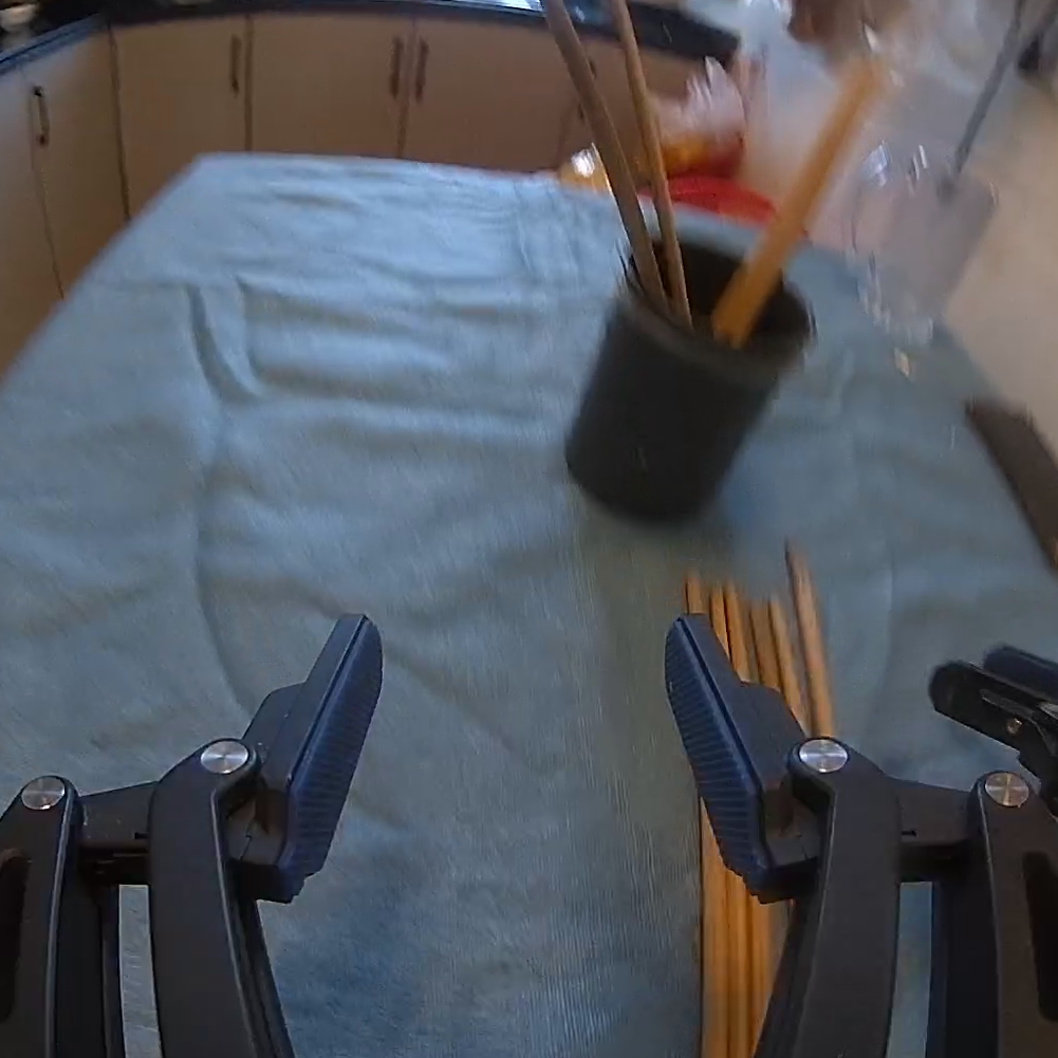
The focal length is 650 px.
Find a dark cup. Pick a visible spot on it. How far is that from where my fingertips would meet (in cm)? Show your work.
Where the fingertips would meet: pixel (523, 630), depth ≈ 13.1 cm
Dark cup: pixel (667, 412), depth ≈ 23.7 cm
Ahead = object depth − fingertip depth = 23.7 − 13.1 = 10.6 cm
Right of the fingertips ≈ 5.3 cm
Down from the fingertips ≈ -5.3 cm
Straight-line distance = √(ahead² + right² + down²) = √(10.6² + 5.3² + (-5.3)²) = 13.0 cm
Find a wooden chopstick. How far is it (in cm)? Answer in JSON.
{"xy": [644, 255], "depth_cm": 22.1}
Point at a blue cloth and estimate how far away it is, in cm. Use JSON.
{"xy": [303, 398], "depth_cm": 29.1}
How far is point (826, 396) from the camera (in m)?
0.38
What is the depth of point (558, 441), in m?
0.30
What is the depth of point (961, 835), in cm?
6.1
